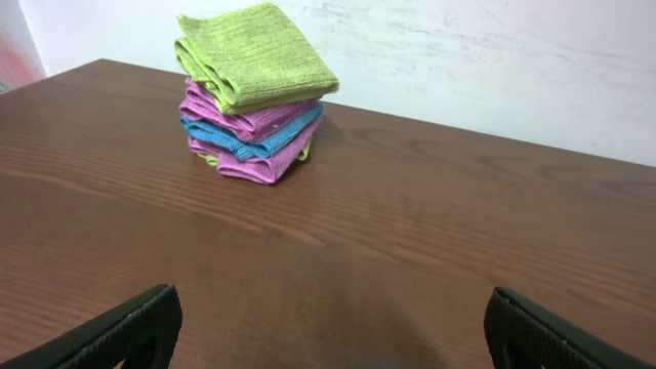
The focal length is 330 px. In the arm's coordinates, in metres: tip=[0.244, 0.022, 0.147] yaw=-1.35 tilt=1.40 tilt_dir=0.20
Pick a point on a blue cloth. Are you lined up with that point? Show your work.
Blue cloth: at (203, 131)
Going straight down, the gripper lands: below the image
Error right in the image ≈ -0.131 m
Error up in the image ≈ 0.278 m
Image right, in the arm's axes = (cos(yaw), sin(yaw)) = (cos(-1.35), sin(-1.35)) = (0.219, -0.976)
Image up, in the arm's axes = (-sin(yaw), cos(yaw)) = (0.976, 0.219)
Move = error right · image right + error up · image up = -0.131 · (0.219, -0.976) + 0.278 · (0.976, 0.219) = (0.243, 0.189) m
New position = tip + move = (0.244, 0.022) + (0.243, 0.189) = (0.487, 0.211) m
Distance to move = √(0.243² + 0.189²) = 0.308 m
Lined up (within 0.02 m)? 0.308 ≥ 0.02, so no
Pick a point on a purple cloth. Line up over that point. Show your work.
Purple cloth: at (256, 124)
Going straight down, the gripper lands: below the image
Error right in the image ≈ -0.068 m
Error up in the image ≈ 0.255 m
Image right, in the arm's axes = (cos(yaw), sin(yaw)) = (cos(-1.35), sin(-1.35)) = (0.219, -0.976)
Image up, in the arm's axes = (-sin(yaw), cos(yaw)) = (0.976, 0.219)
Move = error right · image right + error up · image up = -0.068 · (0.219, -0.976) + 0.255 · (0.976, 0.219) = (0.234, 0.122) m
New position = tip + move = (0.244, 0.022) + (0.234, 0.122) = (0.478, 0.144) m
Distance to move = √(0.234² + 0.122²) = 0.264 m
Lined up before the move (within 0.02 m)? 0.264 ≥ 0.02, so no
